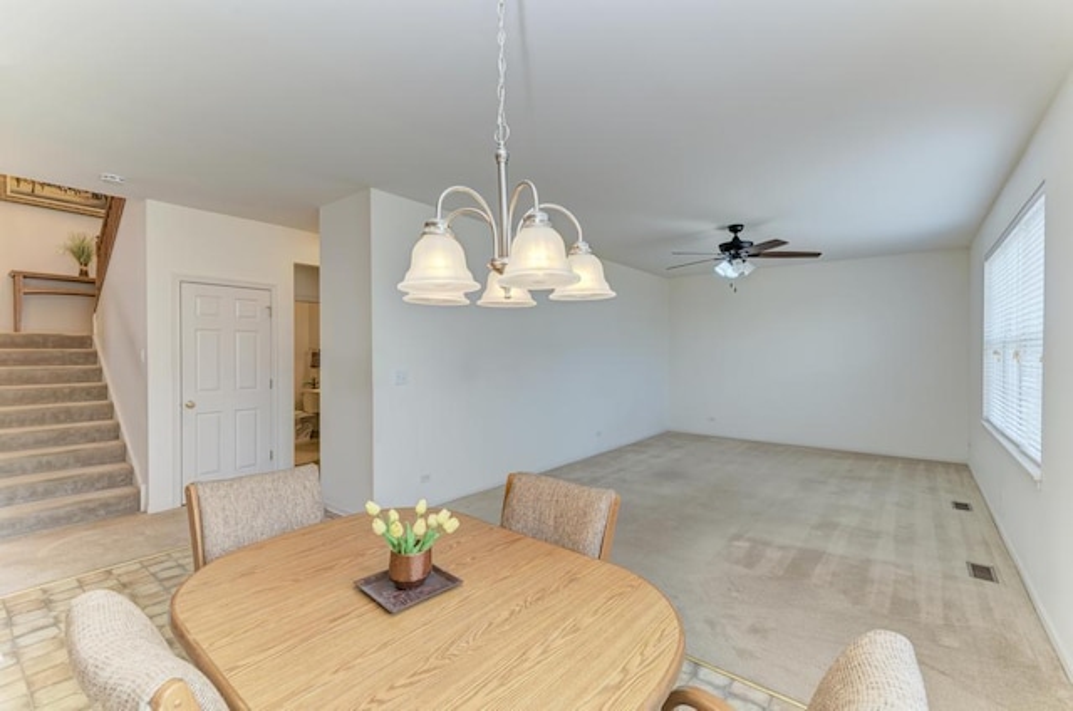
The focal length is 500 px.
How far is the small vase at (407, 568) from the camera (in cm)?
138.6
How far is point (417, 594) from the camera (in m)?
1.395
